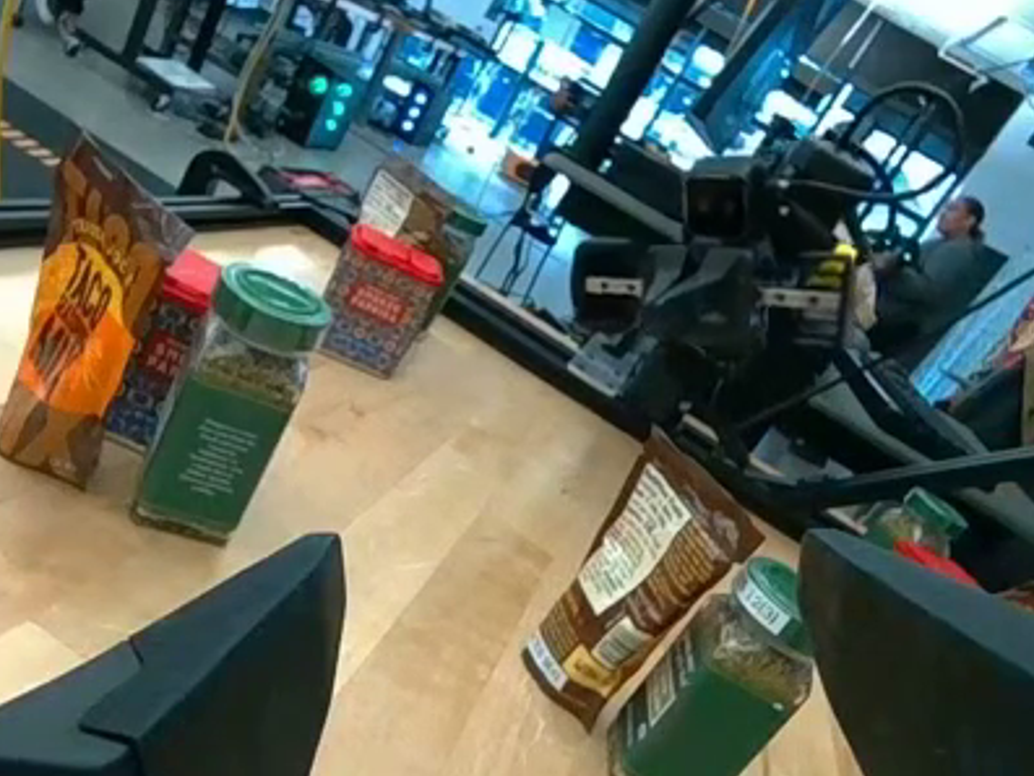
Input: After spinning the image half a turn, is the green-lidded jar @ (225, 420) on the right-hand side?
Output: yes
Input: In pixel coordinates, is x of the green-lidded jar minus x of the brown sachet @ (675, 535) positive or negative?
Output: negative
